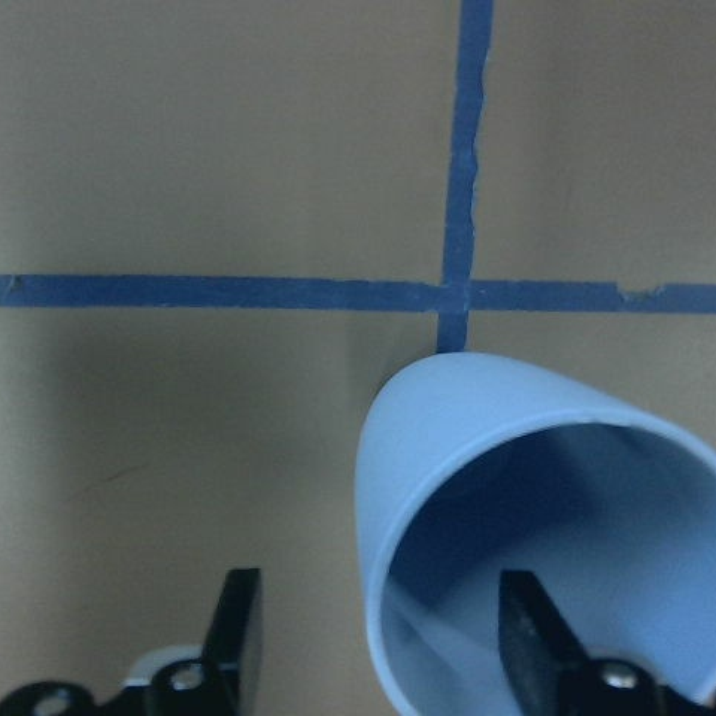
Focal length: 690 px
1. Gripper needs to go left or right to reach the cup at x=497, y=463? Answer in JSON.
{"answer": "right"}
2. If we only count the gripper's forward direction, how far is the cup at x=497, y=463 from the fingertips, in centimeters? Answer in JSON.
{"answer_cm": 7.6}
